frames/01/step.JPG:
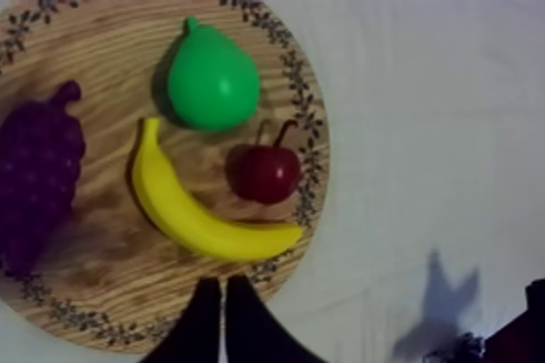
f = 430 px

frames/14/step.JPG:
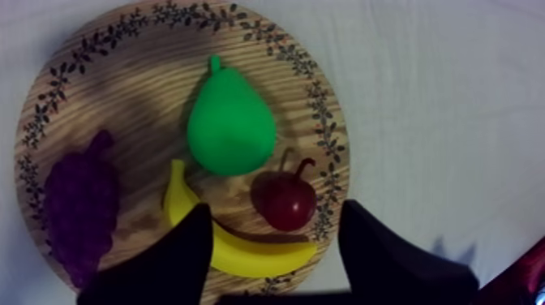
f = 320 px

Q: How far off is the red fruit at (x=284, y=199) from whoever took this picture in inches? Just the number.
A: 10.7
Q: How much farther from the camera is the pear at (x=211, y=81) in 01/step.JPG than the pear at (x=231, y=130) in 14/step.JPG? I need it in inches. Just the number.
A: 2.8
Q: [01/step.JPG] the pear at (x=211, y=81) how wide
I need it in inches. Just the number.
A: 2.8
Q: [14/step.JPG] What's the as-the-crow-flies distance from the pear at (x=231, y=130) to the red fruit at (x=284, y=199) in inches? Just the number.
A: 3.2
